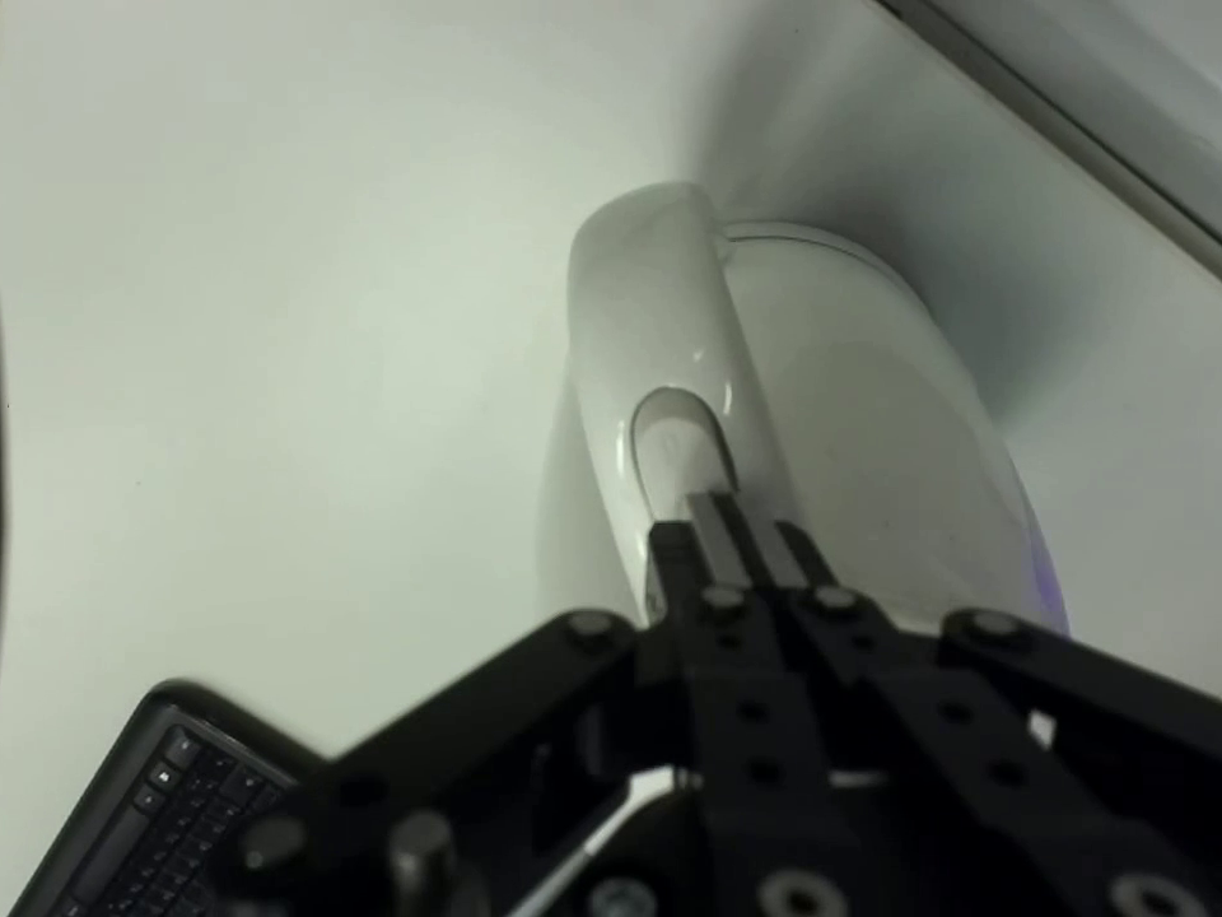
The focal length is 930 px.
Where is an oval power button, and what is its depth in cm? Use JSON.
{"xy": [677, 441], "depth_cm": 18.3}
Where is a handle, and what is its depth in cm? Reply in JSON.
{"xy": [642, 274], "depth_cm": 20.0}
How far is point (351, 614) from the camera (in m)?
0.492
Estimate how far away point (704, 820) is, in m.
0.085
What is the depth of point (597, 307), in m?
0.200
